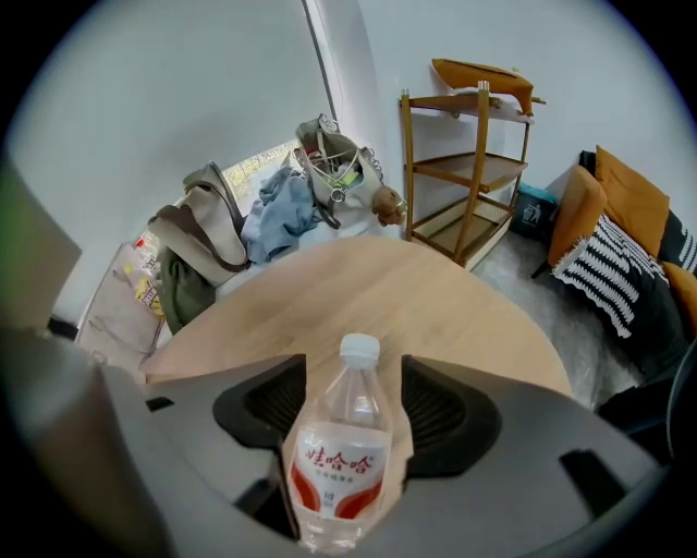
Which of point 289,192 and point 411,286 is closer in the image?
point 411,286

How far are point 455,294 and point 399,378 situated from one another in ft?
0.374

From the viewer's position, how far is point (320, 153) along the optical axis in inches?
17.32

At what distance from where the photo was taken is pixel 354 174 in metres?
0.452

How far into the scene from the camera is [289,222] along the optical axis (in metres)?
0.362

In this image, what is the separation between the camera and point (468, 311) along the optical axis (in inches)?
6.26

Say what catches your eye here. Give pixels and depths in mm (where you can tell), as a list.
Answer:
- clear plastic bottle [341,459]
- wooden shelf [469,164]: 513 mm

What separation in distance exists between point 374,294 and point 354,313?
1.30 inches

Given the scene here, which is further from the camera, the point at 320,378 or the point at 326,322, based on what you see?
the point at 326,322

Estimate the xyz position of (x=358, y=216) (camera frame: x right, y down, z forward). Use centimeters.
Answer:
(1.9, -20.3, 52.0)

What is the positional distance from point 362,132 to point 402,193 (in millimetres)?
263

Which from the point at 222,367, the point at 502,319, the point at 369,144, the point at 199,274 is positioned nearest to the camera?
the point at 502,319

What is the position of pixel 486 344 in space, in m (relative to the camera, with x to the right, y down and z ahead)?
(0.134, 0.067, 0.133)

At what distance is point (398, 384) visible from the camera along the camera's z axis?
131 mm

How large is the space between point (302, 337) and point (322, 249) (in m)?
0.152

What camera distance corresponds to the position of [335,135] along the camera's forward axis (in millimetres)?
361

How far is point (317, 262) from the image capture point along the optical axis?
0.256 m

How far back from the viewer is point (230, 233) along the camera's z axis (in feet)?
1.252
